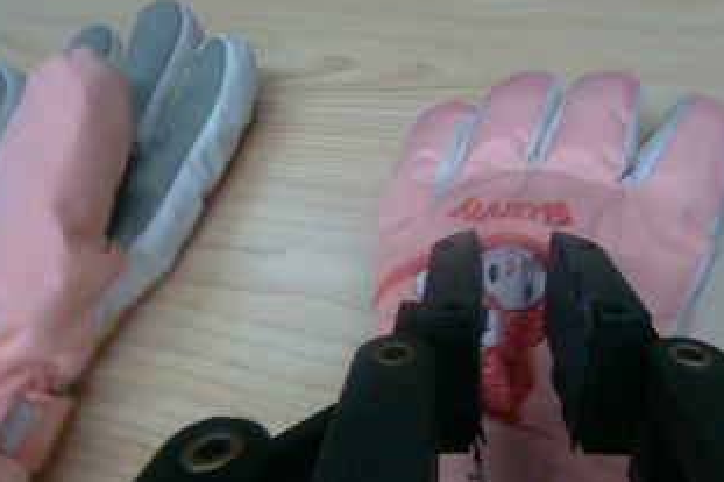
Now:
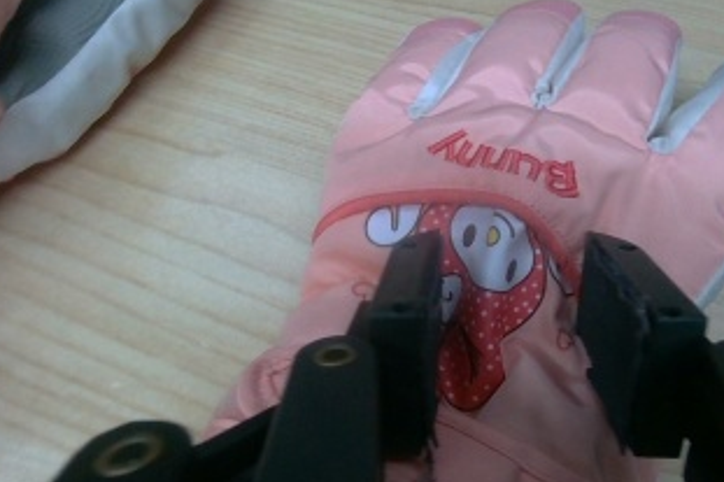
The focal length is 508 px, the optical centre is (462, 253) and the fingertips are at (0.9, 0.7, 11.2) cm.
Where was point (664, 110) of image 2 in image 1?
[631, 152]
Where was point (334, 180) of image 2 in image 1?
[380, 255]
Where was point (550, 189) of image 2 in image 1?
[549, 224]
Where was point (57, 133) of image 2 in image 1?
[161, 261]
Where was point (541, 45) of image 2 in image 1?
[524, 117]
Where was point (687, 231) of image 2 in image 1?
[667, 245]
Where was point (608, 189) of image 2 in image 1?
[596, 219]
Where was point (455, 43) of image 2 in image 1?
[455, 126]
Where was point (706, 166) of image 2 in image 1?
[670, 190]
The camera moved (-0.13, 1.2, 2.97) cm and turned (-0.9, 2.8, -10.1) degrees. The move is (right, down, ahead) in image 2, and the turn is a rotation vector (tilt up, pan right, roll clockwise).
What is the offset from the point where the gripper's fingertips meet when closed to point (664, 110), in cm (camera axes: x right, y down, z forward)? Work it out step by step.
In image 1: (631, 152)
Lens distortion: small
With the camera's turn undone = (631, 152) rotated by (0.9, -2.8, 10.1) degrees = (620, 174)
Shift in y = 174 - 110 = 64 px
Pixels from centre = 174 - 253 = -79 px
Depth = (focal length × move down - pixels from centre × move ahead) / shift = (508 × 1.2 - (-79) × 2.97) / 64 = (609.6 - (-234.63)) / 64 = 844.23 / 64 = 13.2 cm
Right of the camera = (x - centre x) × depth / focal length = (664 - 462) × 13.2 / 508 = 5.2 cm
Down from the camera = (y - centre y) × depth / focal length = (110 - 253) × 13.2 / 508 = -3.7 cm
Offset = (right, down, depth) - fingertips = (5.2, -3.7, 13.2) - (0.9, 0.7, 11.2) = (4.3, -4.4, 2.0) cm
Between the fingers? no
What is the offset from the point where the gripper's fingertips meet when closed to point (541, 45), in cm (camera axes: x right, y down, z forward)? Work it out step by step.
In image 1: (524, 117)
Lens distortion: small
With the camera's turn undone = (524, 117) rotated by (0.9, -2.8, 10.1) degrees = (523, 120)
Shift in y = 120 - 45 = 75 px
Pixels from centre = 120 - 253 = -133 px
Depth = (focal length × move down - pixels from centre × move ahead) / shift = (508 × 1.2 - (-133) × 2.97) / 75 = (609.6 - (-395.01)) / 75 = 1004.61 / 75 = 13.4 cm
Right of the camera = (x - centre x) × depth / focal length = (541 - 462) × 13.4 / 508 = 2.1 cm
Down from the camera = (y - centre y) × depth / focal length = (45 - 253) × 13.4 / 508 = -5.5 cm
Offset = (right, down, depth) - fingertips = (2.1, -5.5, 13.4) - (0.9, 0.7, 11.2) = (1.2, -6.2, 2.2) cm
Between the fingers? no
